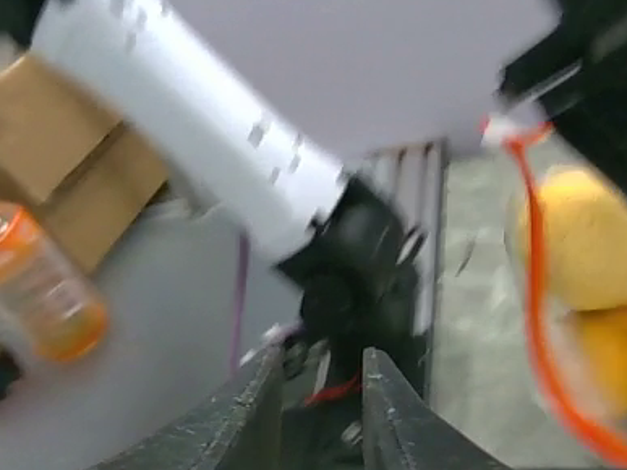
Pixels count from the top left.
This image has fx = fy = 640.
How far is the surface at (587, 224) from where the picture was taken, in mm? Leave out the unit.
297
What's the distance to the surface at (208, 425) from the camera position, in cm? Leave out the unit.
10
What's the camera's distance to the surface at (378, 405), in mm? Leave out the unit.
105
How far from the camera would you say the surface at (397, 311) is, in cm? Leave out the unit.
49
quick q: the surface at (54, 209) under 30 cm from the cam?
nope
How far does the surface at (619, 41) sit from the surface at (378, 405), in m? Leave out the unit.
0.17
